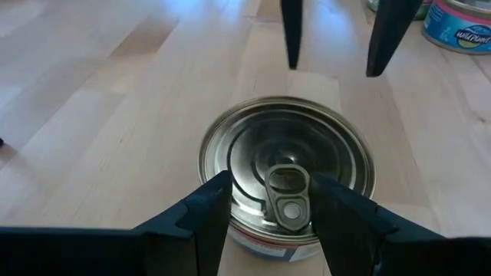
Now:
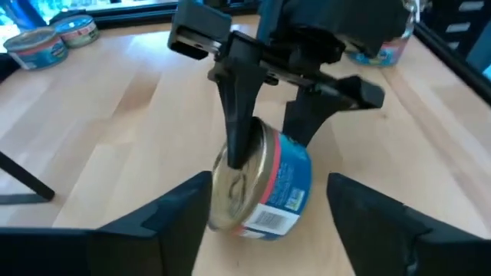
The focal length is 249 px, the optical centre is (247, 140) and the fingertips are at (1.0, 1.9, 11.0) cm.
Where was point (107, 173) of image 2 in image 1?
[82, 128]
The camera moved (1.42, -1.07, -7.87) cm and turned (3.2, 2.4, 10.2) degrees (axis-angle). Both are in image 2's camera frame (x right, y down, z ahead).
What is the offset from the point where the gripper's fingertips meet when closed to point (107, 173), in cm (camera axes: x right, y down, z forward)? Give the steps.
Match in image 1: (82, 128)
Lens distortion: small
With the camera's turn undone = (82, 128) rotated by (-3.2, -2.4, -10.2) degrees = (68, 173)
Disparity in x = 68 - 107 = -39 px
Pixels from centre = 68 - 247 = -179 px
Depth = (focal length * move right - pixels from centre * move ahead) / disparity = (249 * 1.42 - (-179) * (-7.87)) / (-39) = (353.58 - 1408.73) / (-39) = -1055.15 / (-39) = 27.1 cm
Right of the camera = (x - centre x) * depth / focal length = (107 - 247) * 27.1 / 249 = -15.2 cm
Down from the camera = (y - centre y) * depth / focal length = (173 - 140) * 27.1 / 249 = 3.6 cm
Offset = (right, down, depth) - fingertips = (-15.2, 3.6, 27.1) - (1.0, 1.9, 11.0) = (-16.2, 1.7, 16.1) cm
Would closing now pinch that exact spot? no
